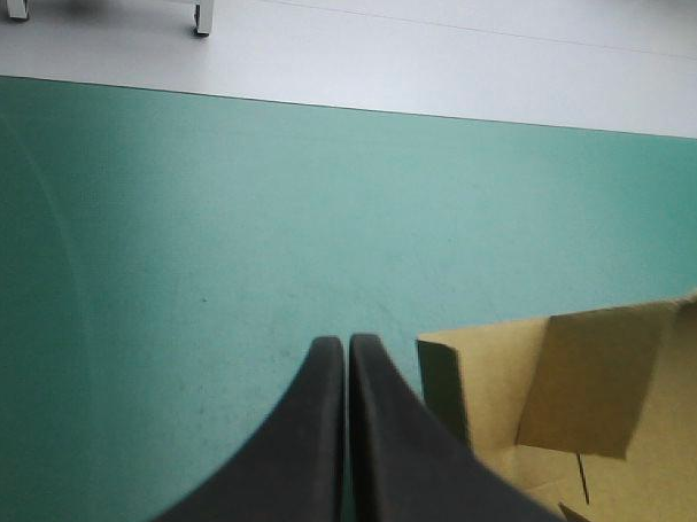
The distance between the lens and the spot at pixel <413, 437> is 8.0 cm.
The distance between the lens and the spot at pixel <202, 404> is 38.8 cm.
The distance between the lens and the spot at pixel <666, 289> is 58.3 cm.
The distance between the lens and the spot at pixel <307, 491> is 6.7 cm.
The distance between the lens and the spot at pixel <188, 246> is 46.3 cm.
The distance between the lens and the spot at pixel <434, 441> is 7.9 cm.
